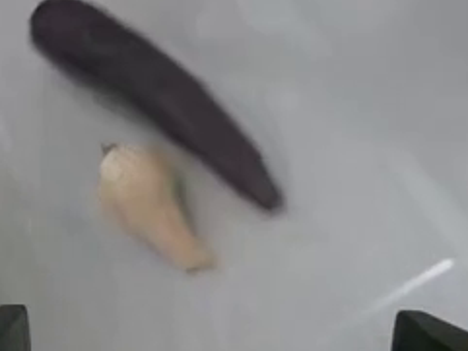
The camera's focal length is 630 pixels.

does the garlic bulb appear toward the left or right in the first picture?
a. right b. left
b. left
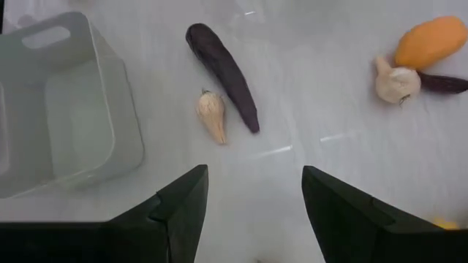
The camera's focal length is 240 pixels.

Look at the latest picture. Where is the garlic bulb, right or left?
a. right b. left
a. right
